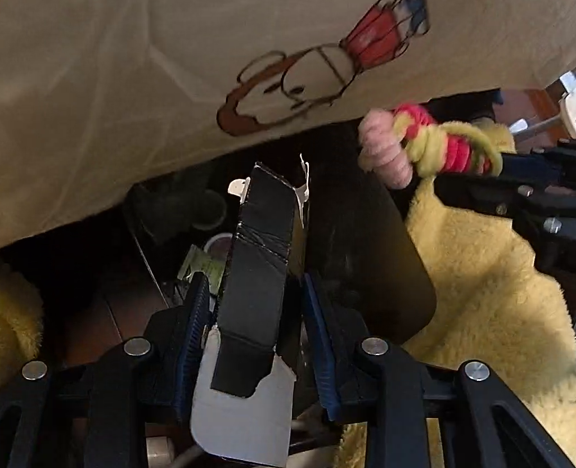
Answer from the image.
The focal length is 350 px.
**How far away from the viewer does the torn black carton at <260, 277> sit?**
0.104 metres

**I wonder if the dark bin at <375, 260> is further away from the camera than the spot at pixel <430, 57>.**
yes

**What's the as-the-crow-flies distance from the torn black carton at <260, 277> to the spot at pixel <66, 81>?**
0.082 metres

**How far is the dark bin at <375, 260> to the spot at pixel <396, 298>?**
0.034 metres

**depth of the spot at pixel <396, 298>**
0.250 metres

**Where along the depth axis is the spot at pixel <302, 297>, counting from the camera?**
0.110 metres

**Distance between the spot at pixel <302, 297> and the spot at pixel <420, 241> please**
0.284 metres

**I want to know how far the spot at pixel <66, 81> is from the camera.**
0.076 metres

